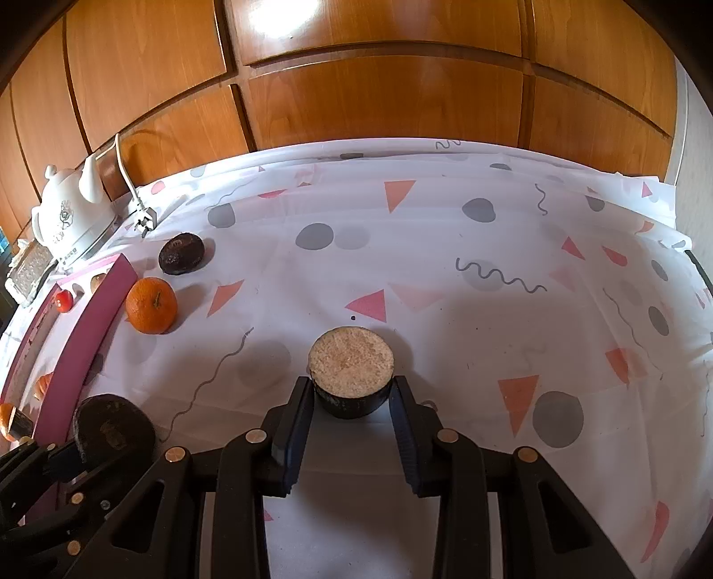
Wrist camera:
Query: Depth order question: does the surface at x=307, y=271 come after the surface at x=535, y=332 going away from the camera? Write 1 for yes and 0 for no.
Result: 1
Query: Tell me which of the surface at x=518, y=377 and the surface at x=293, y=208 is more distant from the lens.
Result: the surface at x=293, y=208
Query: What depth would a depth sensor at the camera report for the surface at x=395, y=328?
Result: about 5.8 inches
